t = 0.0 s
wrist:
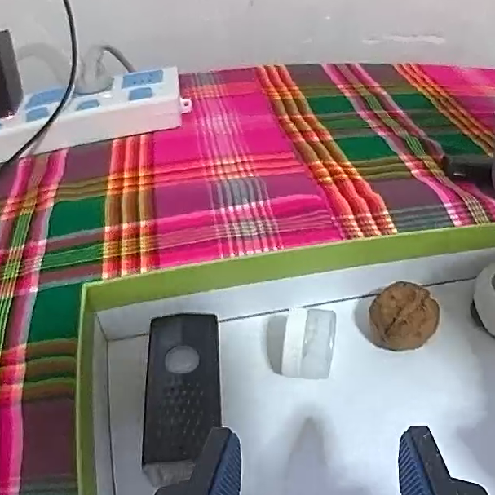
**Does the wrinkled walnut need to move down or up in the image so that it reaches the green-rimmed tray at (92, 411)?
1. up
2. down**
2

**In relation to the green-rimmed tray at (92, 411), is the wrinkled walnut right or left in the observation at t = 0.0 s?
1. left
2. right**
2

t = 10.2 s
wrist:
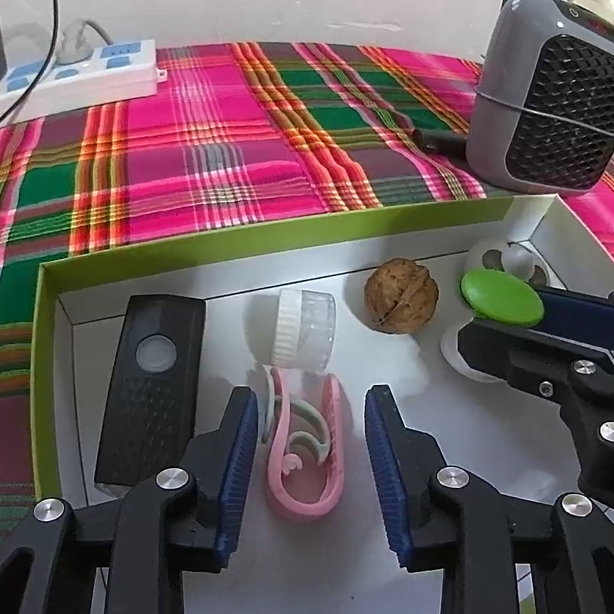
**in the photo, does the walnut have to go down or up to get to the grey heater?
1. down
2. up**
2

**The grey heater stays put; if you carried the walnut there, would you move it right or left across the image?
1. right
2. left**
1

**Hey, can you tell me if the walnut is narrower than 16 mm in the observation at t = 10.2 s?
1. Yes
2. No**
2

